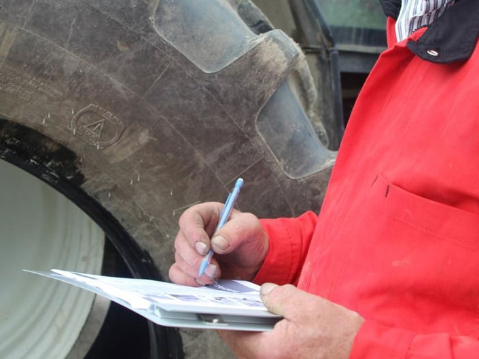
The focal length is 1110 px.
| viewer distance to the blue pen | 5 ft |
| point-to-point distance the clipboard near <181, 300>–the blue pen near <222, 220> | 1 ft |
| distance from camera to the chest pocket | 4 ft |
| distance from the point at <129, 244> to the chest pocket near <426, 263> | 2 ft |
